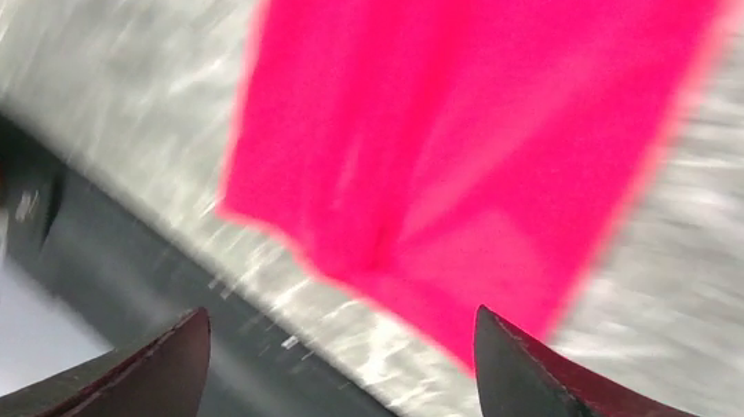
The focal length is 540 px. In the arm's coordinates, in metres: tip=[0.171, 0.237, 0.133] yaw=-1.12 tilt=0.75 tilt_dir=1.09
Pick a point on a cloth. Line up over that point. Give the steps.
Cloth: pixel (465, 95)
Going straight down, the gripper lands at: (475, 229)
Gap right in the image: about -0.008 m
Gap up in the image: about 0.058 m
Image right, in the arm's axes = (cos(yaw), sin(yaw)) = (cos(-1.12), sin(-1.12)) = (0.436, -0.900)
Image up, in the arm's axes = (-sin(yaw), cos(yaw)) = (0.900, 0.436)
Move = gap right * image right + gap up * image up = -0.008 * (0.436, -0.900) + 0.058 * (0.900, 0.436) = (0.049, 0.032) m
New position = tip + move = (0.171, 0.237) + (0.049, 0.032) = (0.220, 0.269) m
Length of the move = sqrt(0.049^2 + 0.032^2) = 0.059 m
Lined up to begin with (within 0.02 m)? 0.059 >= 0.02, so no
